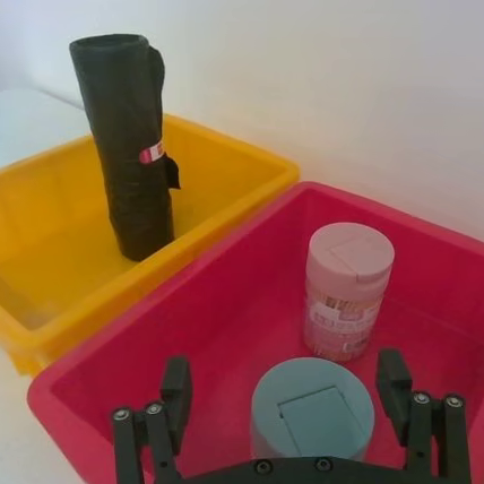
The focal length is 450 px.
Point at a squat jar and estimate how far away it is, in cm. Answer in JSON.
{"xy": [312, 409], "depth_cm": 17.6}
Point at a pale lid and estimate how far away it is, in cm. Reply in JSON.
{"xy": [347, 290], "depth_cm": 24.8}
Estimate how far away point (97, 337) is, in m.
0.220
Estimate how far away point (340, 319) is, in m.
0.265
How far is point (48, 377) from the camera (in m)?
0.201
